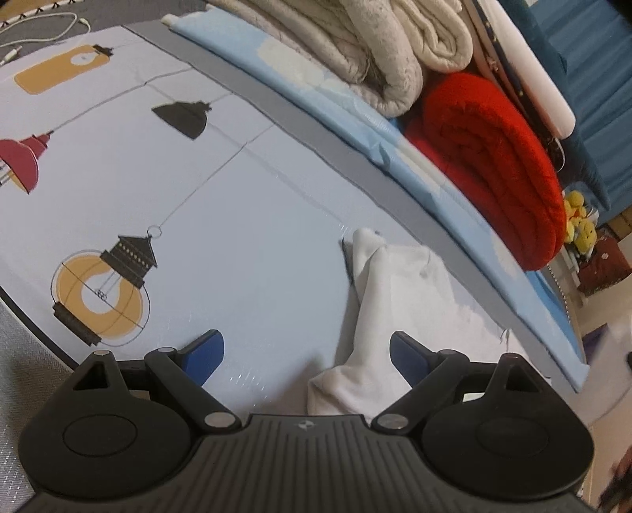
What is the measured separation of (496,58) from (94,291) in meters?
0.775

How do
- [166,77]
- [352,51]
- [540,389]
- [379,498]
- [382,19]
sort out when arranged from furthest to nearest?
[352,51] → [382,19] → [166,77] → [540,389] → [379,498]

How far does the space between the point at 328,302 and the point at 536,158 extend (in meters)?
0.573

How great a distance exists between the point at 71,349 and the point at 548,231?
851 mm

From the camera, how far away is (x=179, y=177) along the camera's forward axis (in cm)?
20.7

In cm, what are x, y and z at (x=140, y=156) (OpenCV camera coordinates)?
(-13.2, -8.5, 19.4)

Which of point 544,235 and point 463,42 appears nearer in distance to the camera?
point 463,42

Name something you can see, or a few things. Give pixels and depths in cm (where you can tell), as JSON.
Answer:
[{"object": "small white garment", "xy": [395, 301]}, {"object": "white cable", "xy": [31, 40]}, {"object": "rolled red blanket", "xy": [494, 157], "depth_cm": 49.6}, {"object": "light blue mat", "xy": [316, 98], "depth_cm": 39.5}, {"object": "pale printed bed sheet", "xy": [244, 244], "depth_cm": 21.5}]

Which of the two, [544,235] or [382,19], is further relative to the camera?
[544,235]

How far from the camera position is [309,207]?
0.278 metres

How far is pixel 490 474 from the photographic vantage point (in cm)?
3.6

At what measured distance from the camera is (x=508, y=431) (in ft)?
0.153

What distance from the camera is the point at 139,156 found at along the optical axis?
0.192 m

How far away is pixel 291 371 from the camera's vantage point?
0.187m

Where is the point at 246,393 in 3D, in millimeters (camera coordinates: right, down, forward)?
(-37, 78, 162)

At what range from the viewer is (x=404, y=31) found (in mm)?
419

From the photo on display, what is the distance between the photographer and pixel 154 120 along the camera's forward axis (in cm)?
21.7

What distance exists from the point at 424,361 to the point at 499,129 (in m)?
0.568
